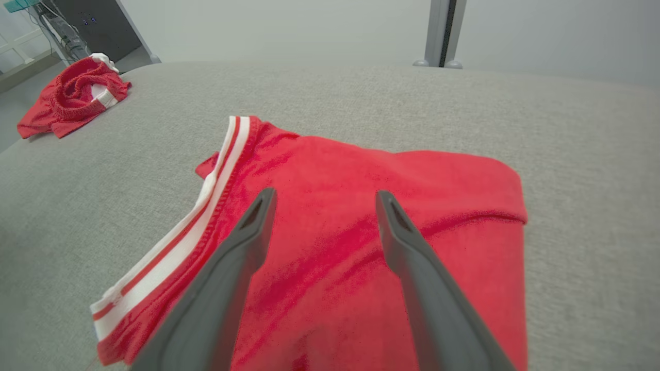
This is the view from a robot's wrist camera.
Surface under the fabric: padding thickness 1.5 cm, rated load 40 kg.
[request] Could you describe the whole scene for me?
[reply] A red fabric item with a white striped band lies partly folded on a grey surface, with two dark gripper fingers in front of it. Another red and white piece of fabric sits bunched up at the upper left. Behind the surface are a pale wall and a grey metal post.
[request] Quick one: depth of the spot at pixel (570, 247) in centimetres? Answer in a sentence.
[reply] The spot at pixel (570, 247) has a depth from the camera of 14.0 cm.
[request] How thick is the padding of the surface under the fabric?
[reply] The padding is 1.5 cm thick.
[request] When you look at this photo, can you tell me which of the two, the spot at pixel (67, 140) or the spot at pixel (476, 94), is positioned farther away from the camera that took it? Answer in a sentence.
[reply] Between the spot at pixel (67, 140) and the spot at pixel (476, 94), the one lying at greater depth is the spot at pixel (67, 140).
[request] Which is the closer of the two, the spot at pixel (128, 173) or the red cloth near (361, 174)? Answer in a sentence.
[reply] Of the spot at pixel (128, 173) and the red cloth near (361, 174), nearest the camera position is the red cloth near (361, 174).
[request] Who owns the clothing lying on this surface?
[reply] The photo can't tell me that.
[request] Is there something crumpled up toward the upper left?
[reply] Yes, there is.
